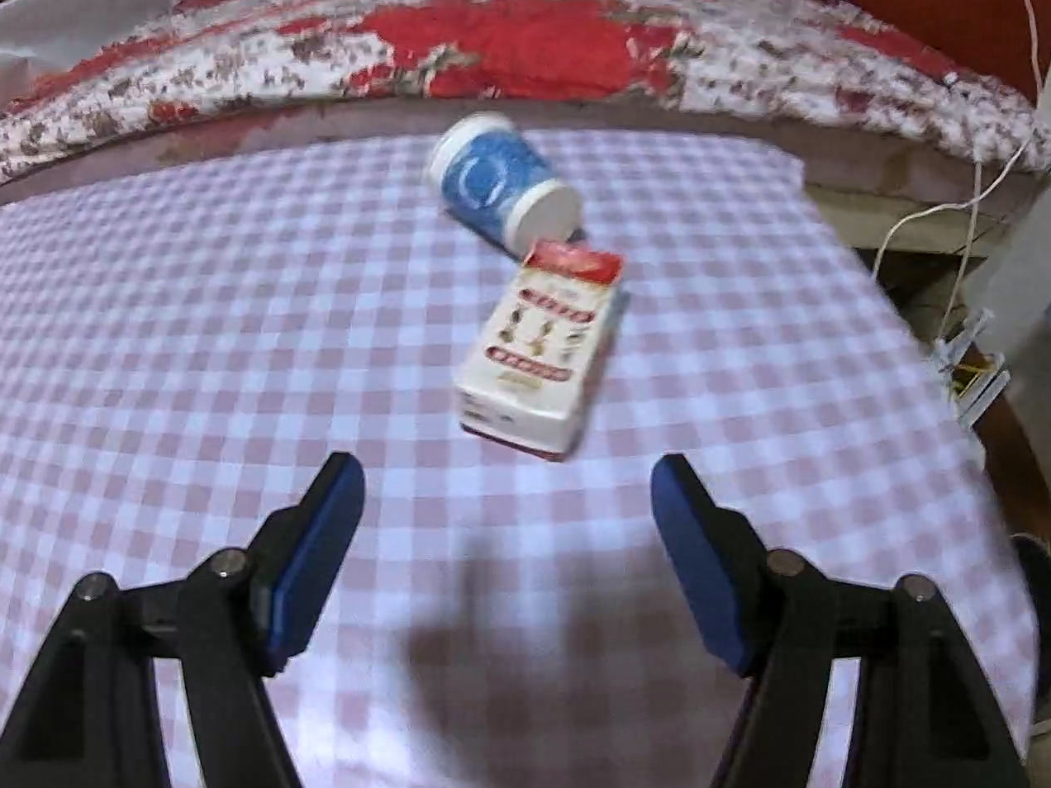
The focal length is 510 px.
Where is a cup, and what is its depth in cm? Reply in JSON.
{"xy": [492, 179], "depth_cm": 28.5}
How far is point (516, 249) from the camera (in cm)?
29.2
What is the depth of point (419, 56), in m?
0.429
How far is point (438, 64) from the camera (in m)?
0.427
